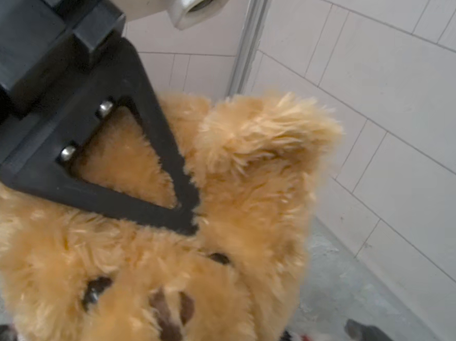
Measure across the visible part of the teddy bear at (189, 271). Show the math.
Actual size ≈ 11.9 cm
Opposite edges: (0, 289), (307, 260)
Apparent size = √((307 - 0)² + (289 - 260)²) = 308 px
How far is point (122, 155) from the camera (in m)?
0.142
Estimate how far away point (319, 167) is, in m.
0.142
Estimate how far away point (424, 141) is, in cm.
50.6
